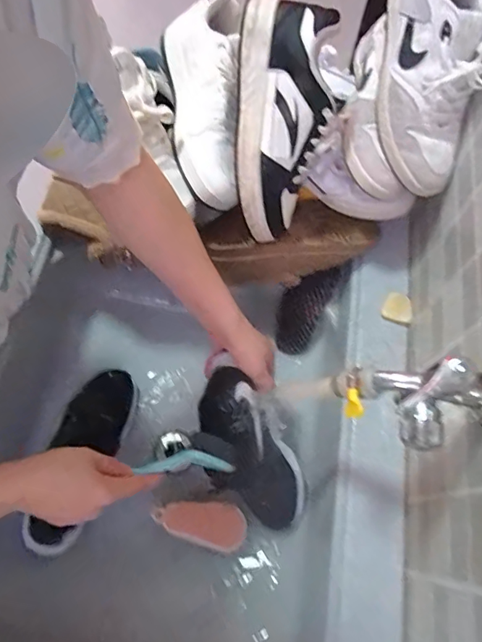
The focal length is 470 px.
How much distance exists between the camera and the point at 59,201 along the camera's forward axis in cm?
65.2

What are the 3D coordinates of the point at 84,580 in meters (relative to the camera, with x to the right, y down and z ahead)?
(-0.215, 0.358, 0.658)

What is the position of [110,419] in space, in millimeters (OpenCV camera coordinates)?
(-208, 156, 757)

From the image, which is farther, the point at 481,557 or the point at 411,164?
the point at 411,164

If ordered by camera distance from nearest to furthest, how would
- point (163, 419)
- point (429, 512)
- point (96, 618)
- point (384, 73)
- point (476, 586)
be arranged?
point (476, 586), point (429, 512), point (384, 73), point (96, 618), point (163, 419)

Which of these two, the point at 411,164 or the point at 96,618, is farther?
the point at 96,618

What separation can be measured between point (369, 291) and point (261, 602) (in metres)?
0.440

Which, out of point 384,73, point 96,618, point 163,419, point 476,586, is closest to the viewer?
point 476,586

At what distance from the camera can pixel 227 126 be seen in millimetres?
592

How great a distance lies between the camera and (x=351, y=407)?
409mm

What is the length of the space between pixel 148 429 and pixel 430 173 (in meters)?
0.552

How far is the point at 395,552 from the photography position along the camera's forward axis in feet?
1.755

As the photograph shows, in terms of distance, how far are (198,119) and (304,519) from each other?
56.3 cm

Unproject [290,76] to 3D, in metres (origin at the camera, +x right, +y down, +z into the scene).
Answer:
(0.054, -0.271, 0.522)

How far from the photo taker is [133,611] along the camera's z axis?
625 mm

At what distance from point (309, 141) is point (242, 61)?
117 mm

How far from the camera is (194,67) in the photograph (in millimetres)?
609

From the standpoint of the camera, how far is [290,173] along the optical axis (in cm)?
58.1

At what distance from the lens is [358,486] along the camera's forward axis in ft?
1.864

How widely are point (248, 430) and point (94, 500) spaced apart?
20.5 centimetres

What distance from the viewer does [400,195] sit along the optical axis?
59.1 cm

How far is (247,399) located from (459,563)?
0.896 feet
